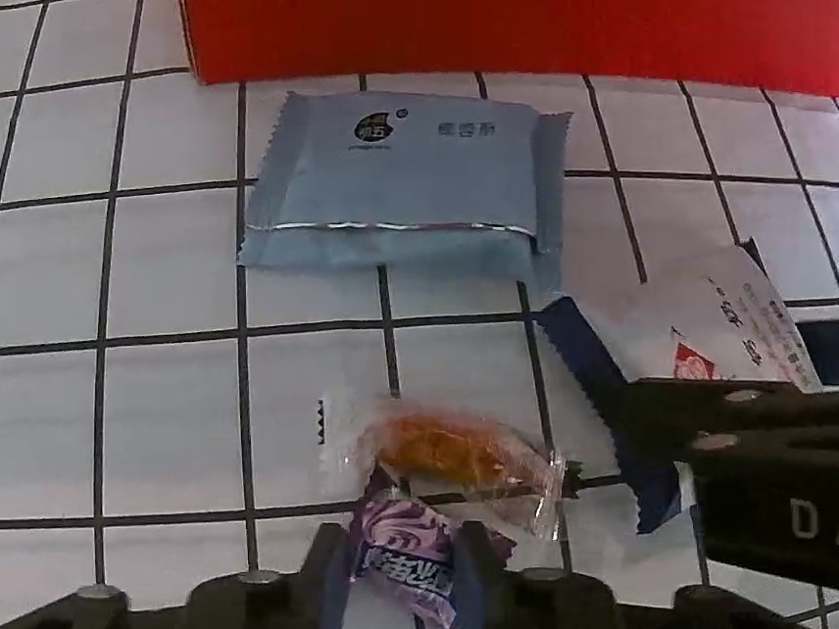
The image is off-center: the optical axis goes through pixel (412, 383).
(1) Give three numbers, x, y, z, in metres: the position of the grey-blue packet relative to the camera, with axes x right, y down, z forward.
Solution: -0.009, -0.049, 0.191
